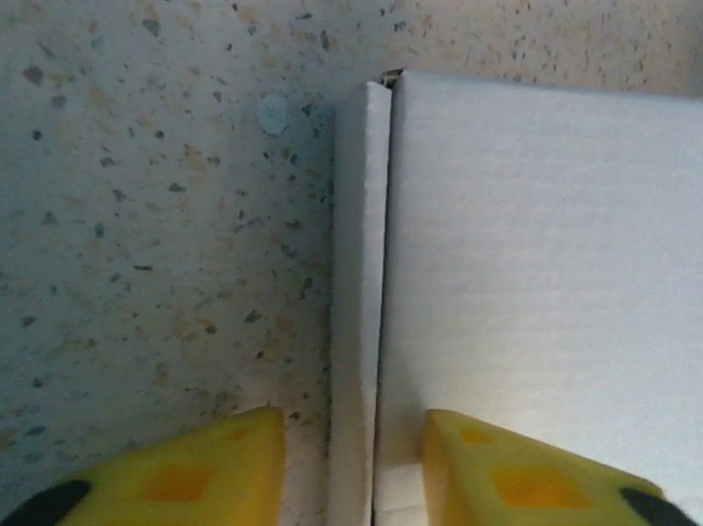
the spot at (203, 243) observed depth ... 4 inches
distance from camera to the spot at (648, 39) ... 8 inches
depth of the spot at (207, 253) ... 4 inches
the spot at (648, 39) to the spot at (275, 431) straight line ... 8 inches
